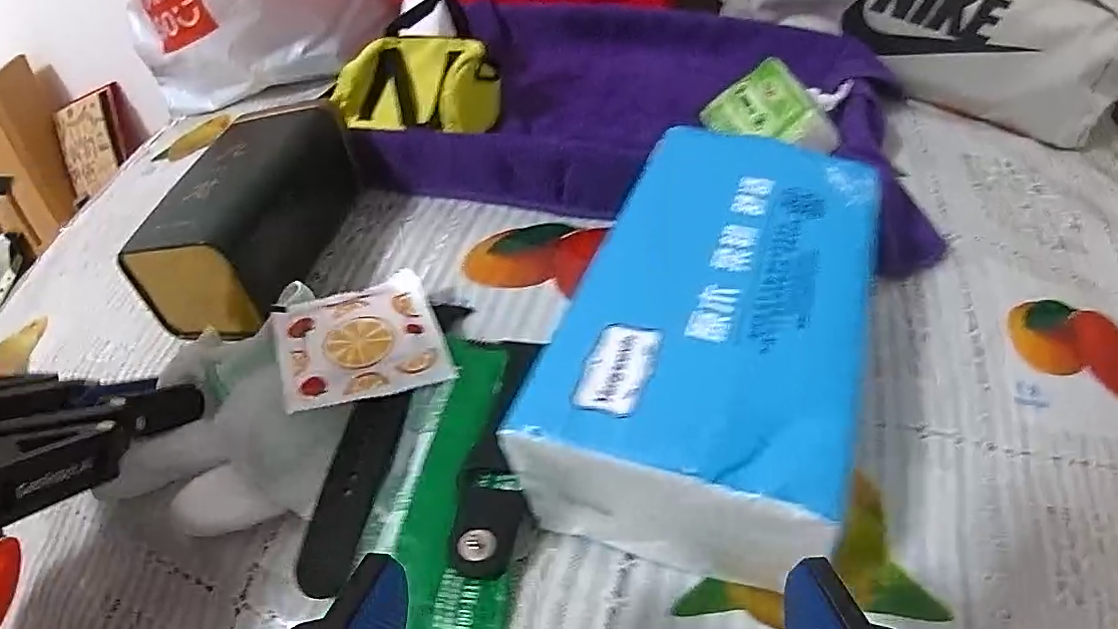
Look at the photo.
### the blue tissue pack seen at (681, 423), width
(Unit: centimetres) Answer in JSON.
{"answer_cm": 8.3}

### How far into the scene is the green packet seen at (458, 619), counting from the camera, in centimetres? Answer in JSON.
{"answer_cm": 17.2}

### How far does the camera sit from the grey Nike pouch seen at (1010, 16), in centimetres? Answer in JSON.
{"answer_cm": 27.7}

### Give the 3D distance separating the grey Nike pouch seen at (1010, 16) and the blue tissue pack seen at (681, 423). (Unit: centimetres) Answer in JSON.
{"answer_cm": 38.2}

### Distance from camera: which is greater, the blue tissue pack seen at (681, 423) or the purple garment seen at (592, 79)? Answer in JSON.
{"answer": "purple garment"}

